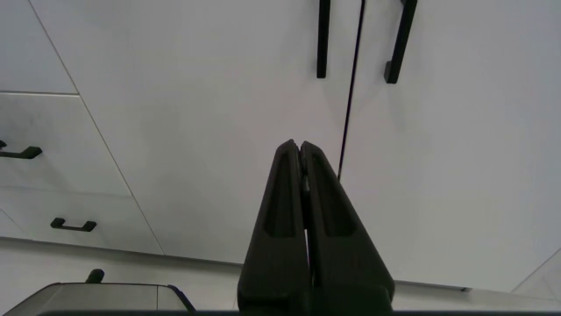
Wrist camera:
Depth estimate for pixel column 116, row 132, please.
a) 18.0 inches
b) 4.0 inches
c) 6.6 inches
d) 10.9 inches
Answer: a
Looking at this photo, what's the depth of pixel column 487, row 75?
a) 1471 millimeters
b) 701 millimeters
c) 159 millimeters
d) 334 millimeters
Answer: d
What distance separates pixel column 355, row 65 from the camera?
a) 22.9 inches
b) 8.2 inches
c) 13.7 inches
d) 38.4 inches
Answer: c
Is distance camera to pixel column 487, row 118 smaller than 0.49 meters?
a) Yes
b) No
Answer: a
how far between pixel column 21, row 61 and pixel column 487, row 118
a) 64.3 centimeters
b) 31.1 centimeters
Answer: a
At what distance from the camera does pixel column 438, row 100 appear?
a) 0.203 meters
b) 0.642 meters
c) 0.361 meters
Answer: c
